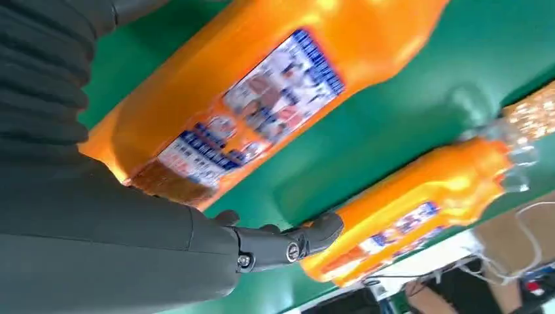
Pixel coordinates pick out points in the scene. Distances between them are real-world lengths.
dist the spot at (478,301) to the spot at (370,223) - 37.1 in
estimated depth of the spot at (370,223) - 12.8 in
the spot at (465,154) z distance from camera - 12.2 in
